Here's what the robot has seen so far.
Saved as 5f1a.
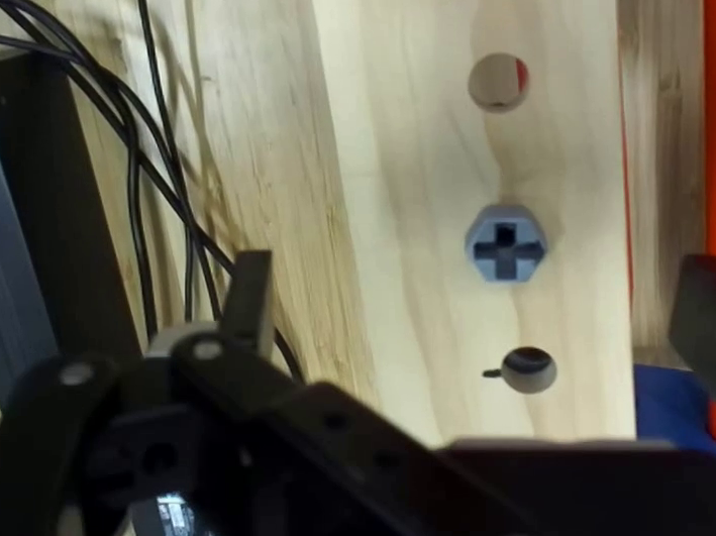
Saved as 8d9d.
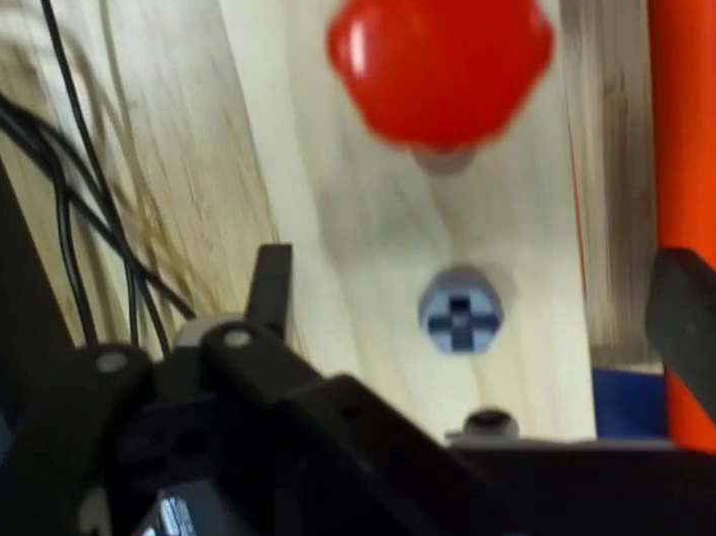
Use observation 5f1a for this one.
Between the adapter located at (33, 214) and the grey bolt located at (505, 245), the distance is 0.20 meters.
